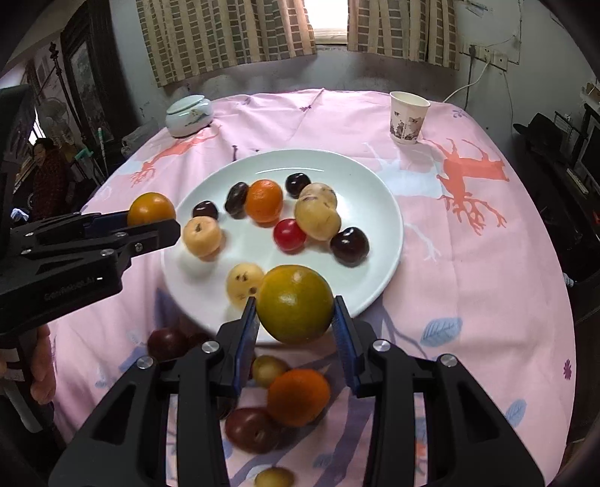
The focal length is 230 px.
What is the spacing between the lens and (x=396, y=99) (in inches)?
11.51

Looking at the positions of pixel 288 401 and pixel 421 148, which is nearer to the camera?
pixel 288 401

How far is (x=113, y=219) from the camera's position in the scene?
0.129m

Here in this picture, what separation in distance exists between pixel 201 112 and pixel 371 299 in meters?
0.569

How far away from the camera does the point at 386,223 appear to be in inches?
8.61

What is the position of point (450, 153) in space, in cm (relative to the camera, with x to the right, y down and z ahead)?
(26.1, -15.6, 30.8)

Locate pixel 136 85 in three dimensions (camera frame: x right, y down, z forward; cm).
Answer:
(-109.7, -109.3, 99.6)

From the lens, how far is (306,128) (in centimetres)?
41.0

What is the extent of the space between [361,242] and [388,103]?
466 millimetres

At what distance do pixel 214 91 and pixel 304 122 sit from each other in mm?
970

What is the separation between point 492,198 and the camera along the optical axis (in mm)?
237

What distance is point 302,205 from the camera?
202mm

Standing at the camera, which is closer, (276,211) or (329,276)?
(329,276)

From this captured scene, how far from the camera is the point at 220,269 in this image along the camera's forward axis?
22.9cm

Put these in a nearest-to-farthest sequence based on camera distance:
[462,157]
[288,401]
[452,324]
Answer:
[288,401] < [452,324] < [462,157]

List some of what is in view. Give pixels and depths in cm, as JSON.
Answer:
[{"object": "greenish-yellow fruit", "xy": [295, 304], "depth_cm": 9.9}]

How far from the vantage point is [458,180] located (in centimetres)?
26.6

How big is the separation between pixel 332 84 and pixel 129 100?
4.549 ft
